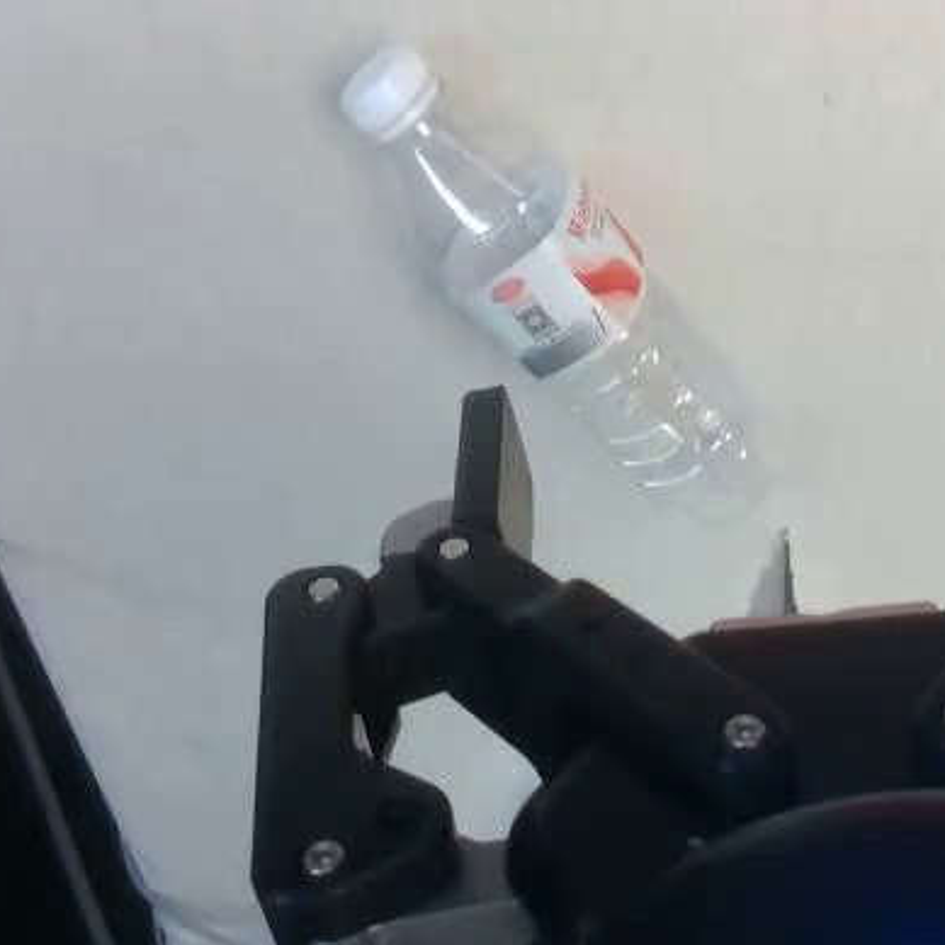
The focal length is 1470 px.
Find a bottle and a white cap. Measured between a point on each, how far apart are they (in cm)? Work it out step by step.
Bottle: pixel (533, 256), depth: about 52.4 cm
White cap: pixel (392, 86), depth: about 50.1 cm
Gap across the image: about 6.9 cm
Depth gap = 52.4 - 50.1 = 2.3 cm
Straight-line distance = sqrt(gap across the image^2 + depth gap^2) = sqrt(6.9^2 + 2.3^2) = 7.3 cm
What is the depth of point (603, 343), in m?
0.546
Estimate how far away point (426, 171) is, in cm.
52.7
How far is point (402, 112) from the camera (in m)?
0.505
